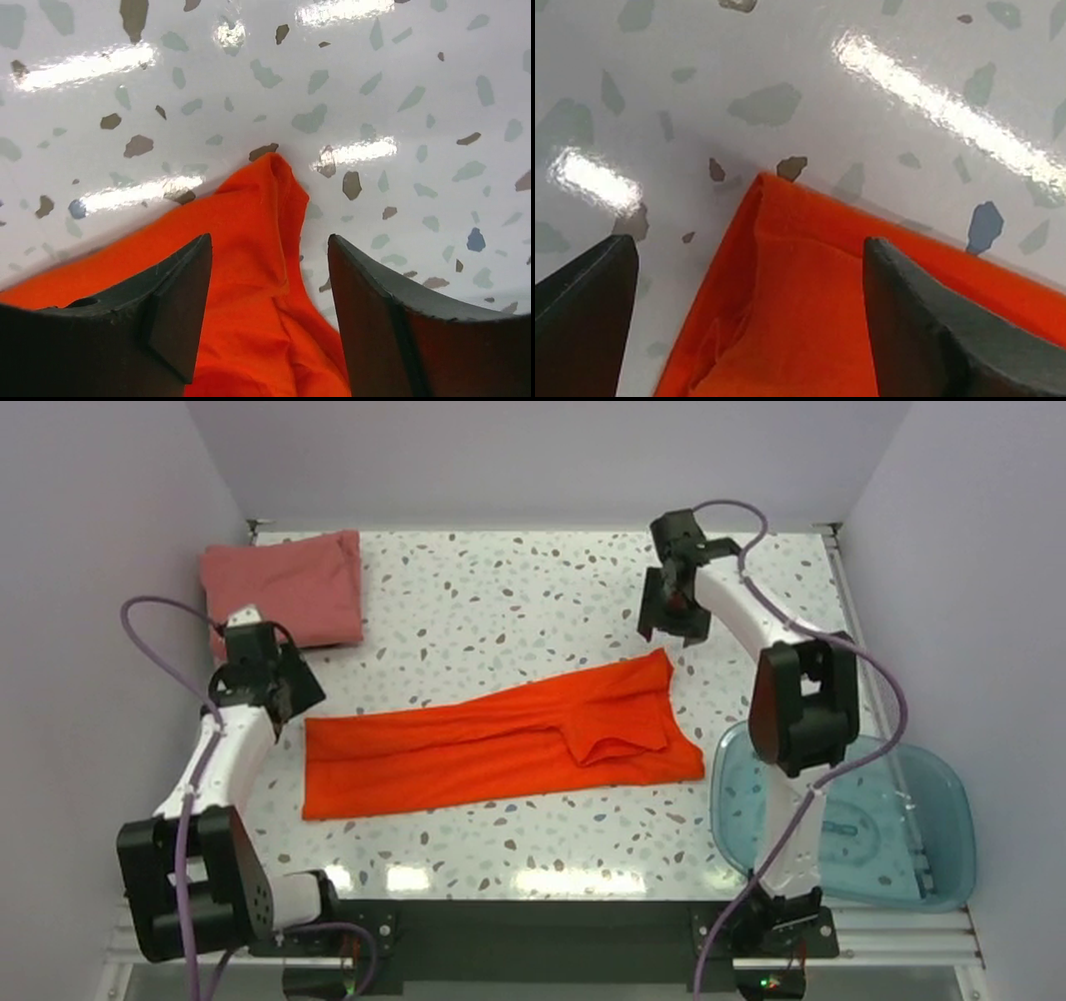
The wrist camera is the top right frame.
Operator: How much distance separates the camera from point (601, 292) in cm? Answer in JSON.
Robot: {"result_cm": 11.8}
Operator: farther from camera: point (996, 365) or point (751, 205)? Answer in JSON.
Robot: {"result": "point (751, 205)"}
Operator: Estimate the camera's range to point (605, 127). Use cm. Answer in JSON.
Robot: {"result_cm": 19.7}
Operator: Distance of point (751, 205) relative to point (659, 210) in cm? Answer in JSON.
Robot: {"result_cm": 3.2}
